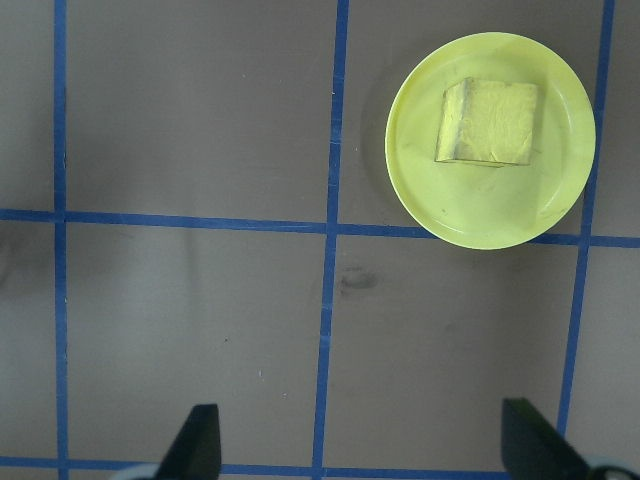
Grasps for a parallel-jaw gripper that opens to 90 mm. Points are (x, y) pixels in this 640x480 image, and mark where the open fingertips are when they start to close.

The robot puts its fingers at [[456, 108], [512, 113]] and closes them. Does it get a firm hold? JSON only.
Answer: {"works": false, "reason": "too_narrow"}

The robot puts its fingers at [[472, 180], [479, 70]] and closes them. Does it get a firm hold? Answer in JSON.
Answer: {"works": true}

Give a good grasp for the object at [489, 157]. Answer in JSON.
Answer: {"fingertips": [[447, 170], [510, 79]]}

